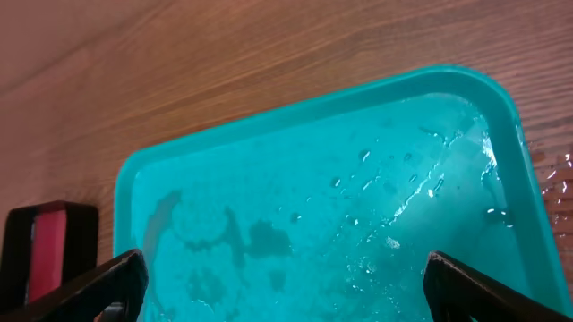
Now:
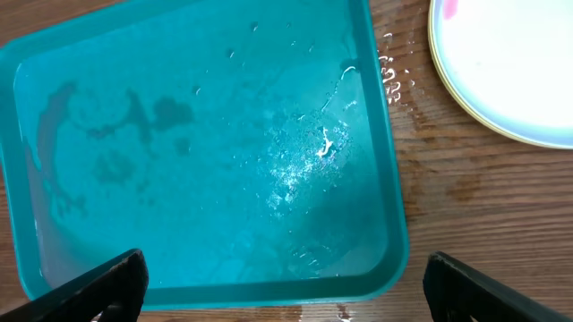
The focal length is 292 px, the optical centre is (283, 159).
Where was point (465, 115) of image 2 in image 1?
out of view
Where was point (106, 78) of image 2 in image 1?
[208, 192]
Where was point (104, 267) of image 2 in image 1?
on the gripper
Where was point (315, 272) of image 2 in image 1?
out of view
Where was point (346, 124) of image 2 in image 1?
hidden
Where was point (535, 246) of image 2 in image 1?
out of view
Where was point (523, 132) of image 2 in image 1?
out of view
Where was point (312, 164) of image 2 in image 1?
out of view
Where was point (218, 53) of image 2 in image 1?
[322, 181]
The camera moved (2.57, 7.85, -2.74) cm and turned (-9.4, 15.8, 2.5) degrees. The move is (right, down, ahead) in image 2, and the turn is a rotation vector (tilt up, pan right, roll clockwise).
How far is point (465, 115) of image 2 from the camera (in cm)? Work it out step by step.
Same point in image 1: out of view, so can't triangulate
Depth by eye ~ 23.0 cm
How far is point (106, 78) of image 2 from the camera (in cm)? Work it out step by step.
Same point in image 1: (208, 192)
Lens distortion: small
Corrected for the turn = (208, 192) rotated by (9.4, -15.8, -2.5) degrees = (114, 150)
Disparity in y = 150 - 78 = 72 px
Pixels from centre = 150 - 159 = -9 px
Depth = (focal length * move down - pixels from centre * move ahead) / disparity = (292 * 7.85 - (-9) * (-2.74)) / 72 = (2292.2 - 24.66) / 72 = 2267.54 / 72 = 31.5 cm
